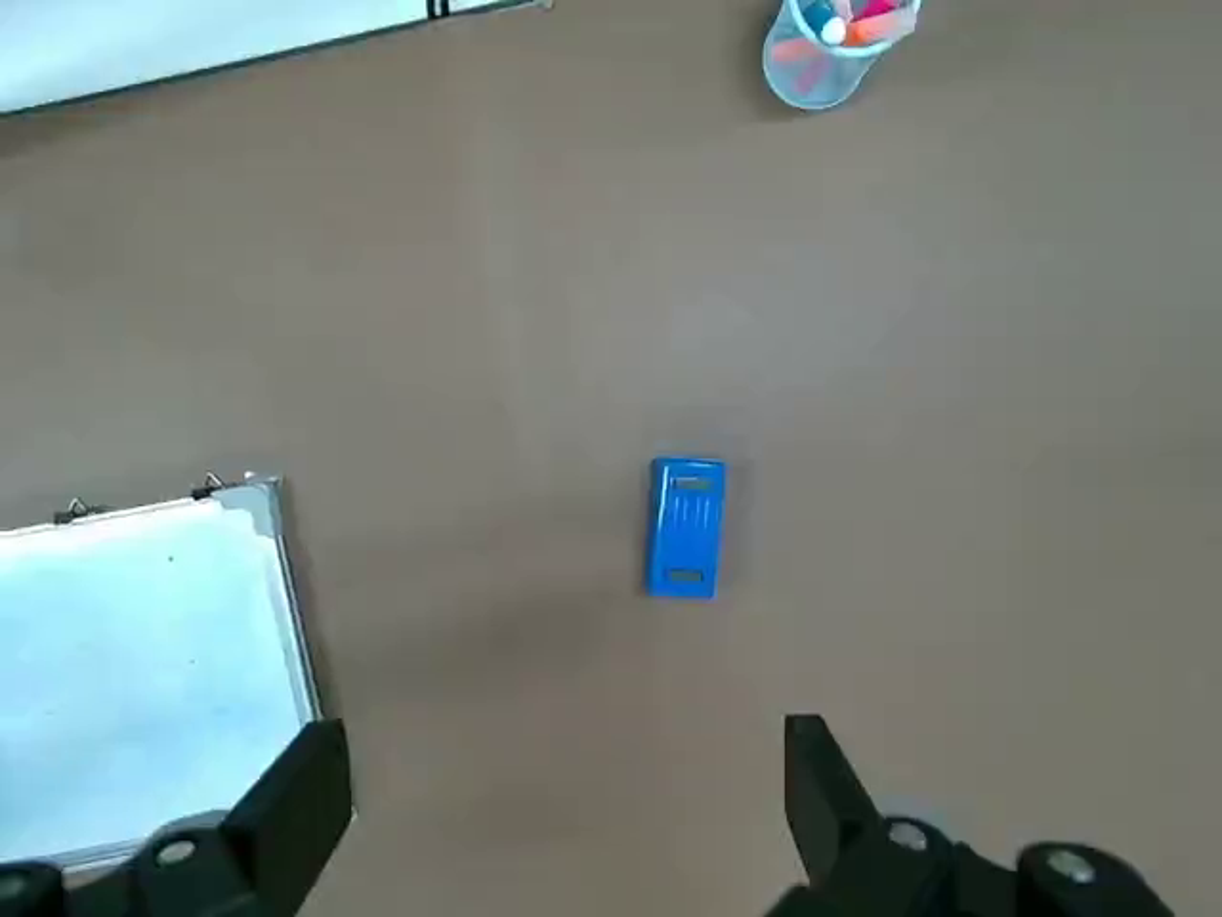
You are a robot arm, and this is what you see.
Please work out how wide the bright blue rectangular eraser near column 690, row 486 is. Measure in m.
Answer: Just about 0.054 m.
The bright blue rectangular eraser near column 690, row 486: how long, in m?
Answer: I'd guess 0.107 m.
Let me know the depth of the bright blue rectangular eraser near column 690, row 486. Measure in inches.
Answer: About 22.2 in.
